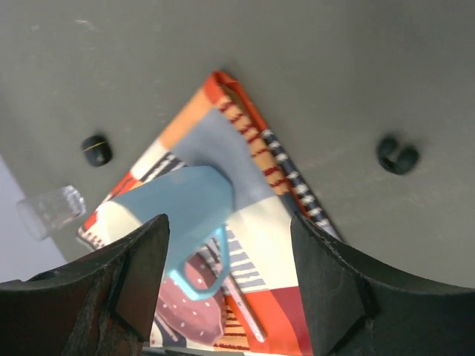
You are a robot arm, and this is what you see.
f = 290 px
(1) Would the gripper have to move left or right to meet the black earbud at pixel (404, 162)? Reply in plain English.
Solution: To line up with the black earbud at pixel (404, 162), the gripper must shift right.
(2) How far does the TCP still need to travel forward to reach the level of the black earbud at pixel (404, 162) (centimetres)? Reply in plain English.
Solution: Along the tool axis, the black earbud at pixel (404, 162) sits beyond the tool tip by 4.6 centimetres.
